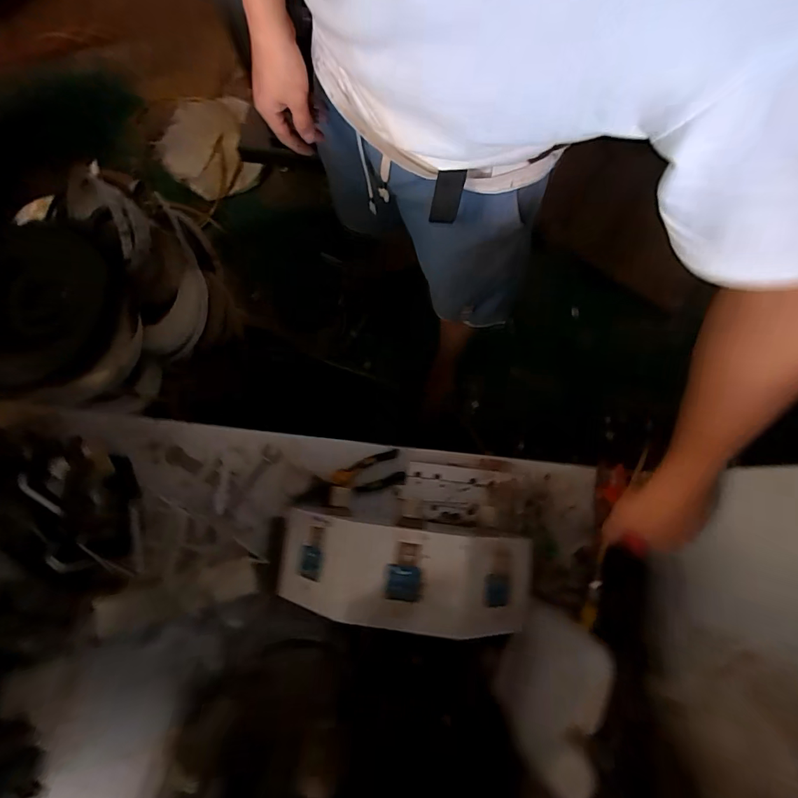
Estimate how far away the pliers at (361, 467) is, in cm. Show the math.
Edges: (330, 478), (397, 457)
Actual size across the line of sight ~ 11.7 cm
Size in pixels = sqrt((397 - 330)**2 + (478 - 457)**2) = 70 px
Focal length ~ 400 px
Distance = focal length * actual size / size in pixels = 400 * 11.7 / 70 = 66.9 cm
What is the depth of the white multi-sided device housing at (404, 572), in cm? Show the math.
Edges: (280, 561), (529, 596)
Actual size across the line of sight ~ 33.6 cm
Size in pixels = sqrt((529 - 280)**2 + (596 - 561)**2) = 251 px
Distance = focal length * actual size / size in pixels = 400 * 33.6 / 251 = 53.5 cm
